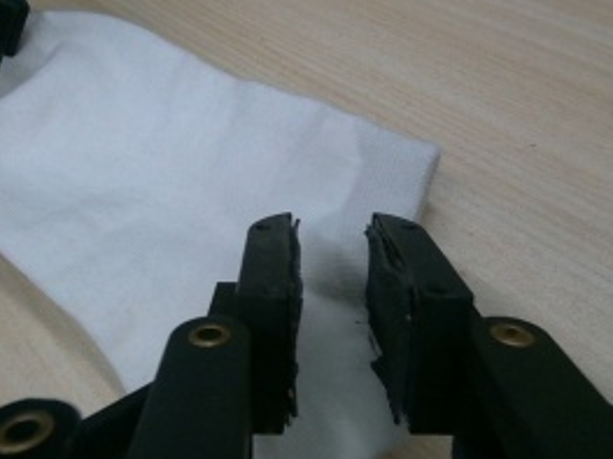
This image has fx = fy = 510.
> quick check: pixel column 85, row 257 or pixel column 448, row 33 closer to cam? Tell me briefly.
Pixel column 85, row 257 is closer.
> If you measured from the camera, would pixel column 80, row 215 or pixel column 57, row 450 be closer? Tell me briefly.
Pixel column 57, row 450 is nearer the lens.
> Between pixel column 572, row 115 and pixel column 294, row 8, which is further from where the shot was taken? Tell me briefly.
Pixel column 294, row 8 sits farther back.
> Camera distance of pixel column 437, row 47? (in inches) Tell me briefly.
I'd estimate 6.1 inches.
